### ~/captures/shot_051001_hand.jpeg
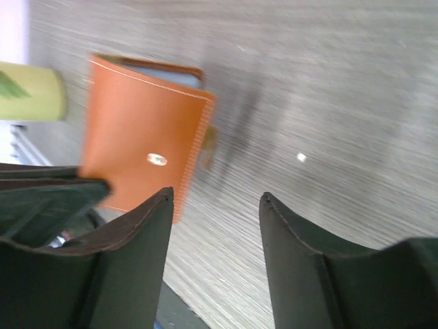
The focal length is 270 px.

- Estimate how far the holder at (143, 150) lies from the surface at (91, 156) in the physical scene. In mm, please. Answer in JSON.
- {"estimate_mm": 35}
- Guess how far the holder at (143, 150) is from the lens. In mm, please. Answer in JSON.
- {"estimate_mm": 172}
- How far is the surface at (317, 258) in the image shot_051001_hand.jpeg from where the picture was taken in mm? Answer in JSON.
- {"estimate_mm": 62}
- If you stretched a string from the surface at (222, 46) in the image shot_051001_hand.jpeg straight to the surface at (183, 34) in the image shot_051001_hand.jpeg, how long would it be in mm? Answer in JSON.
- {"estimate_mm": 48}
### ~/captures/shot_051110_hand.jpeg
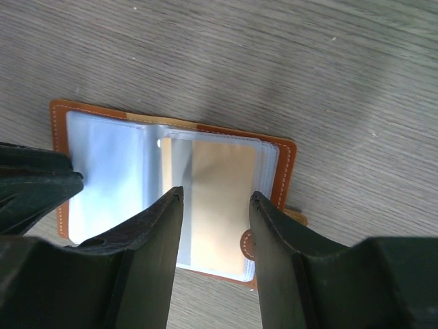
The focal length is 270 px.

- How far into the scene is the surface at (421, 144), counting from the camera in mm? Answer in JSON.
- {"estimate_mm": 136}
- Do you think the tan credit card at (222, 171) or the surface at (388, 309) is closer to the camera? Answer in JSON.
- {"estimate": "surface at (388, 309)"}
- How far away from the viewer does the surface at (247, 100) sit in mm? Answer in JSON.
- {"estimate_mm": 147}
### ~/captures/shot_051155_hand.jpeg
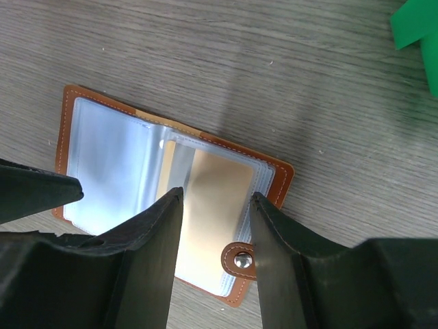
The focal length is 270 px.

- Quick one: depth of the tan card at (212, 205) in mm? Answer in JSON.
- {"estimate_mm": 163}
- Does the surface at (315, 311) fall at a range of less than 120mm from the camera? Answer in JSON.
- {"estimate": true}
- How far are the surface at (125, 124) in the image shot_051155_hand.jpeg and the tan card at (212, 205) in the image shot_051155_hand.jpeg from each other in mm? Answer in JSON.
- {"estimate_mm": 75}
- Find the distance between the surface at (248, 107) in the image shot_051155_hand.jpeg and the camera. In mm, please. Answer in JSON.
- {"estimate_mm": 147}
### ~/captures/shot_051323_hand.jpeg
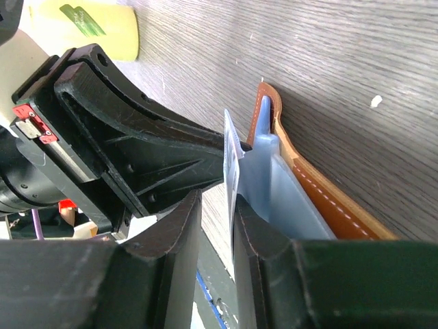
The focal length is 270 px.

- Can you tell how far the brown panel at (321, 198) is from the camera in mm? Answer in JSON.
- {"estimate_mm": 120}
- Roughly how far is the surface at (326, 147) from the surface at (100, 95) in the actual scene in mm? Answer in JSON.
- {"estimate_mm": 118}
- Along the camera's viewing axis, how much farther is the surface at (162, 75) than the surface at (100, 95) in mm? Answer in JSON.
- {"estimate_mm": 212}
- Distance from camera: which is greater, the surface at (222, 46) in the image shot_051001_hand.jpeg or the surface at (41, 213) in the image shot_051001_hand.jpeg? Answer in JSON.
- {"estimate": "surface at (222, 46) in the image shot_051001_hand.jpeg"}
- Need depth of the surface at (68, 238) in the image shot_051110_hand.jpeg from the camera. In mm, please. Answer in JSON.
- {"estimate_mm": 206}
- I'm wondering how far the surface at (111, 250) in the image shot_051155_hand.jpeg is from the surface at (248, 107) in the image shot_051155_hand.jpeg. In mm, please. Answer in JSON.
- {"estimate_mm": 106}
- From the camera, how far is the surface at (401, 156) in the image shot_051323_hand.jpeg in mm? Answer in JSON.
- {"estimate_mm": 110}
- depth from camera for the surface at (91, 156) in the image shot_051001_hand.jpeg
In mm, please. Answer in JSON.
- {"estimate_mm": 175}
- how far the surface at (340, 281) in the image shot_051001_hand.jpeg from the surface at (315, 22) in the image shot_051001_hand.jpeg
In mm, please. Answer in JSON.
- {"estimate_mm": 166}
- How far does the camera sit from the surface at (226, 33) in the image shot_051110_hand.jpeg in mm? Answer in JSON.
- {"estimate_mm": 140}
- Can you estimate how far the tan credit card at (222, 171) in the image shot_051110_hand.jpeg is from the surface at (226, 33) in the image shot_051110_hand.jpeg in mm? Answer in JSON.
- {"estimate_mm": 75}
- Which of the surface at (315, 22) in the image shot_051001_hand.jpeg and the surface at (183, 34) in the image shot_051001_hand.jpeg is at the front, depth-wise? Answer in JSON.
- {"estimate": "surface at (315, 22) in the image shot_051001_hand.jpeg"}
